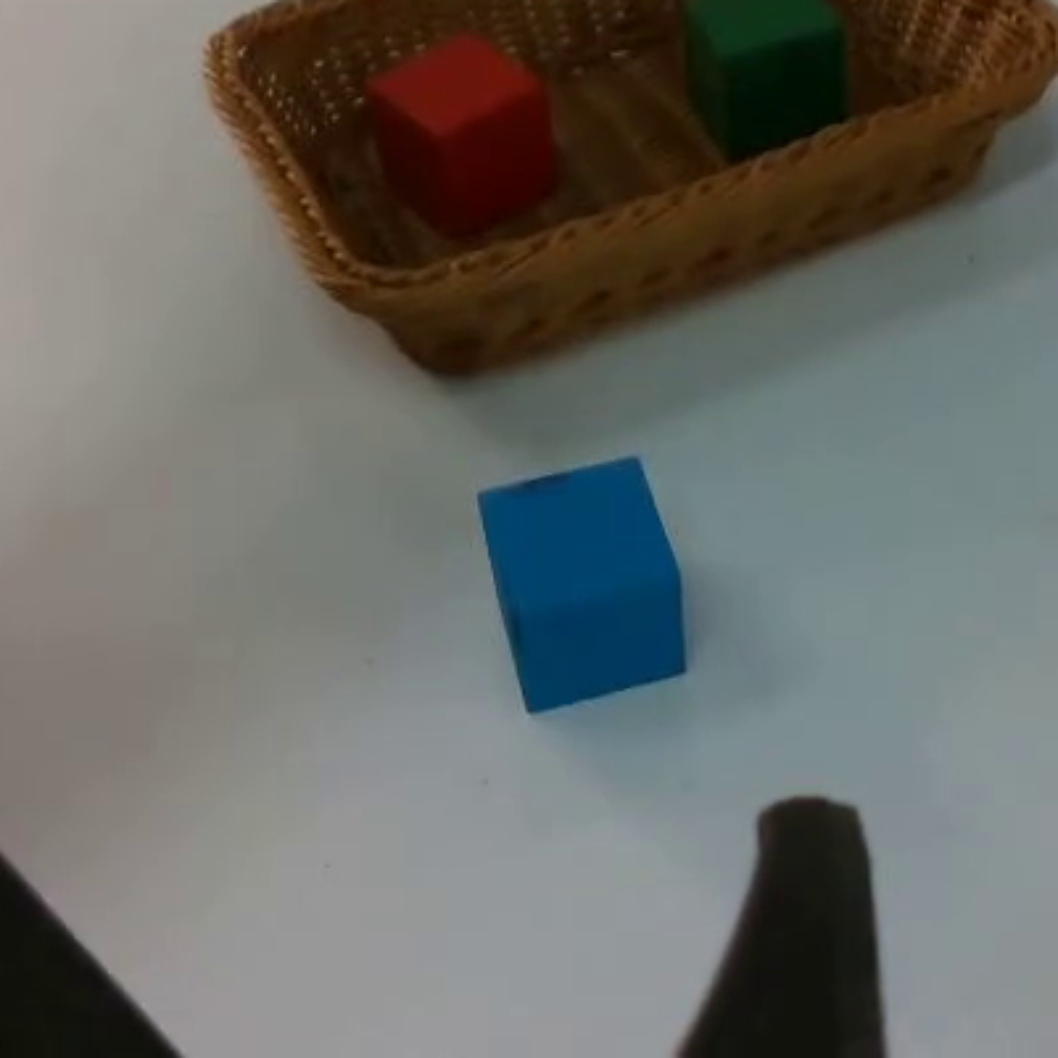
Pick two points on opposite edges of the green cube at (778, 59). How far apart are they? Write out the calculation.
Real size ≈ 6.3 cm
Opposite edges: (690, 79), (842, 45)
Size in pixels = sqrt((842 - 690)^2 + (79 - 45)^2) = 156 px
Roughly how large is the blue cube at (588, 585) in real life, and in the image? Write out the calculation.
Real size ≈ 6.7 cm
Opposite edges: (560, 472), (614, 689)
Size in pixels = sqrt((614 - 560)^2 + (689 - 472)^2) = 224 px
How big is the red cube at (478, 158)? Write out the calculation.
Real size ≈ 6.9 cm
Opposite edges: (424, 50), (508, 218)
Size in pixels = sqrt((508 - 424)^2 + (218 - 50)^2) = 188 px
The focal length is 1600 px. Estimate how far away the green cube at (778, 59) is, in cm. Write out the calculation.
Distance = focal length * real size / size in pixels = 1600 * 6.3 / 156 = 64.6 cm
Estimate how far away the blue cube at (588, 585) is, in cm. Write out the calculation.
Distance = focal length * real size / size in pixels = 1600 * 6.7 / 224 = 47.9 cm
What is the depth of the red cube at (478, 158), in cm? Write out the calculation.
Distance = focal length * real size / size in pixels = 1600 * 6.9 / 188 = 58.7 cm
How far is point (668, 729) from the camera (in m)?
0.47
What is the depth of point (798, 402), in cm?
56.5
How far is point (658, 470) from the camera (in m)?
0.54
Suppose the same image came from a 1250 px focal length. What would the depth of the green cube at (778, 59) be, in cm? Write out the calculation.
Distance = focal length * real size / size in pixels = 1250 * 6.3 / 156 = 50.5 cm
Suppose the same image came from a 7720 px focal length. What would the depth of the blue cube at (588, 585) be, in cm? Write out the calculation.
Distance = focal length * real size / size in pixels = 7720 * 6.7 / 224 = 230.9 cm
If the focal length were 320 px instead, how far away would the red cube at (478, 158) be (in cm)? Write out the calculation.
Distance = focal length * real size / size in pixels = 320 * 6.9 / 188 = 11.7 cm
